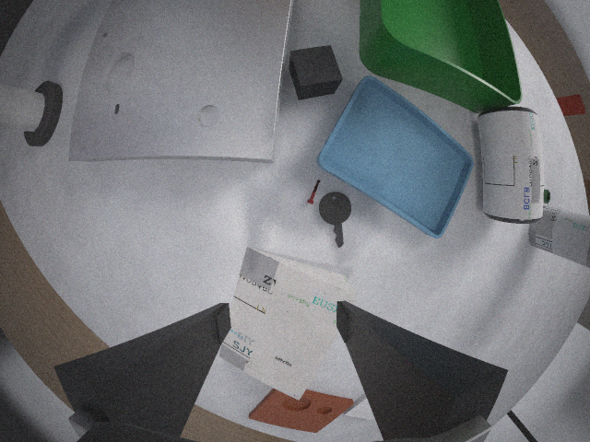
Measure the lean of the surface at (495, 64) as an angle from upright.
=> 0 deg.
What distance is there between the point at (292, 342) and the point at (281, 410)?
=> 0.15 metres.
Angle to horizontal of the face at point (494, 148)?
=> 87 deg.
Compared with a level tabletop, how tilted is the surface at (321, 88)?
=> 90 deg.
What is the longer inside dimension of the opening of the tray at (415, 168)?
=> 0.13 metres.
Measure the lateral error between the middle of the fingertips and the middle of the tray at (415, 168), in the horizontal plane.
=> 0.15 metres.
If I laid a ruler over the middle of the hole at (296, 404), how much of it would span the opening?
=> 0.04 metres.
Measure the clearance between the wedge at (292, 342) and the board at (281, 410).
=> 0.02 metres.
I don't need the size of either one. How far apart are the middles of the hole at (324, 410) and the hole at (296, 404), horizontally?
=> 0.04 metres.
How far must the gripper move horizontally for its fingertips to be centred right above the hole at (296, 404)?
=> 0.19 metres.
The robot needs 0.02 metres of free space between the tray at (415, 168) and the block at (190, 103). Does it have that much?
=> Yes.
